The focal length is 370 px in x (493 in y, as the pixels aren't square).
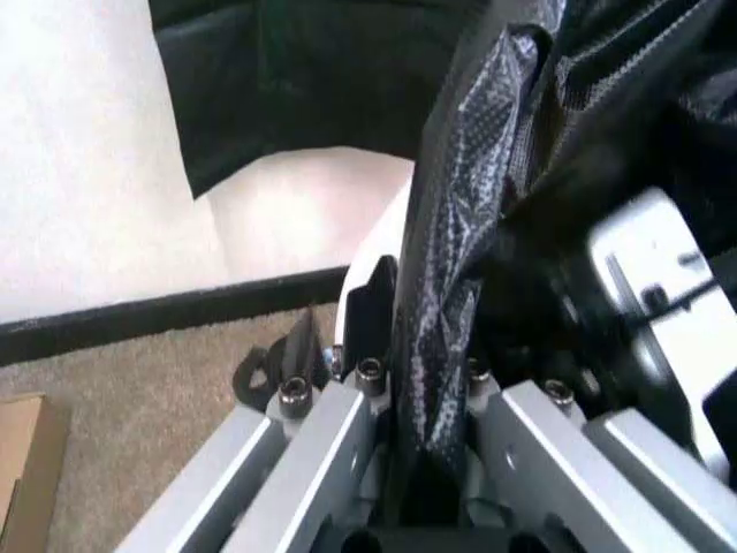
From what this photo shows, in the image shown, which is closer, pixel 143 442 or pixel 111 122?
pixel 111 122

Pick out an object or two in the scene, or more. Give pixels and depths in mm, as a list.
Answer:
- garbage bag [442, 287]: 84 mm

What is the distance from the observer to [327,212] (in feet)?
1.578

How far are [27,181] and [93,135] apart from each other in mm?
77

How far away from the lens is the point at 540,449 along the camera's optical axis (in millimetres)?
71

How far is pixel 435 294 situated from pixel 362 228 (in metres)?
0.434

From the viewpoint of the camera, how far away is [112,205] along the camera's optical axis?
0.395m

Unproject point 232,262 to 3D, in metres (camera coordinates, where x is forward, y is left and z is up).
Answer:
(0.485, 0.176, 0.016)

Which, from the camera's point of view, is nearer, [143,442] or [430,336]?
[430,336]

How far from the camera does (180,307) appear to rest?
1.633 feet

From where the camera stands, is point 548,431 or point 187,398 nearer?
point 548,431

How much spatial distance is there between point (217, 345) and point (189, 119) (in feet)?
0.900

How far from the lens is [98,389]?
46.3 centimetres

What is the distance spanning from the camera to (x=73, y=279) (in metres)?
0.433

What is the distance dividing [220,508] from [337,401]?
2.8 centimetres

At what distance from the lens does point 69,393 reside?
1.496 ft

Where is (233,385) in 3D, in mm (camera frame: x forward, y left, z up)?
(491, 177, -106)

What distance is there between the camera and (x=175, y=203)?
415mm
